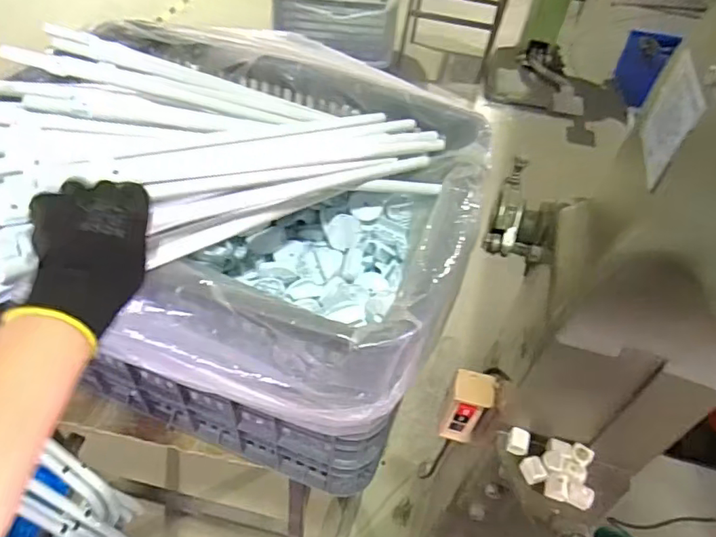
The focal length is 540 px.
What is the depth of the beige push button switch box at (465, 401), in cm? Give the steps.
Edge pixels: (480, 372), (458, 442)
True size: about 9.6 cm
Apparent size = sqrt((480 - 458)^2 + (442 - 372)^2) = 73 px
Depth = focal length * true size / apparent size = 540 * 9.6 / 73 = 71.0 cm
